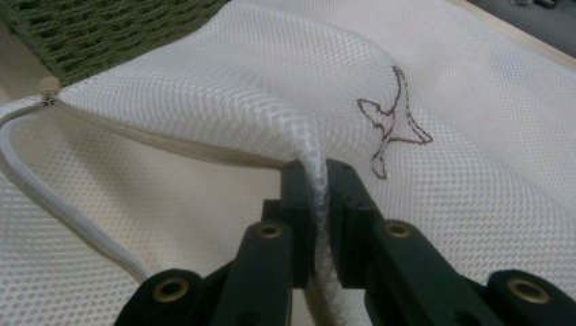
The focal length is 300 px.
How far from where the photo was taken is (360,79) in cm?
20.2

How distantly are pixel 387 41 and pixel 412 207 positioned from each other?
0.212 meters

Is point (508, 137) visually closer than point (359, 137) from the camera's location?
No

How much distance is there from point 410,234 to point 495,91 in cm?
30.4

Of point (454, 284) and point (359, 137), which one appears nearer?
point (454, 284)

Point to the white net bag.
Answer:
(224, 74)

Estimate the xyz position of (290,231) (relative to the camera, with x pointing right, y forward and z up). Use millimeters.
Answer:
(1, 69, -16)

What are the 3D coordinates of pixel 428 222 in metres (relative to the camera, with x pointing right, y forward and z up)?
(0.087, 0.182, -0.037)

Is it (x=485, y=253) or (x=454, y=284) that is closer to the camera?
(x=454, y=284)

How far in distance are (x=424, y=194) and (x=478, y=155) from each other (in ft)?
0.150

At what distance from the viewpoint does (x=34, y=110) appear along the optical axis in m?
0.164

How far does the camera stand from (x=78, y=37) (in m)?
0.215

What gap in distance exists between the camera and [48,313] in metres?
0.121

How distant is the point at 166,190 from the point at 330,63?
0.475 feet

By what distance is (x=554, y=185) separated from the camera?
9.87 inches

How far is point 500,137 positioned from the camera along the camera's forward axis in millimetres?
272

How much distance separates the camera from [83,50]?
0.732 feet

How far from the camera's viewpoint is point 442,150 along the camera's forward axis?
0.643 ft
